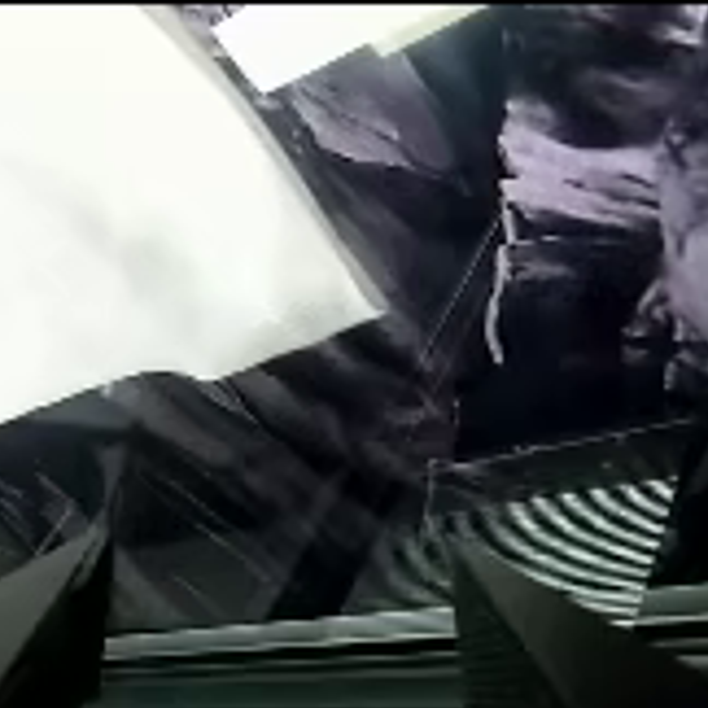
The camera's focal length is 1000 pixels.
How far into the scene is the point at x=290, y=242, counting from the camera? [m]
~0.239 m.
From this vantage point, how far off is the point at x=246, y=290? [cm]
~25.4 cm.
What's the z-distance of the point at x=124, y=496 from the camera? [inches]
~13.1 in.
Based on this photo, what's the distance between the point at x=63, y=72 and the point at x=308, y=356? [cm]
~9.1 cm.
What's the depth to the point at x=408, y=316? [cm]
~23.9 cm.
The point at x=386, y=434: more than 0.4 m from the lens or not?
No.
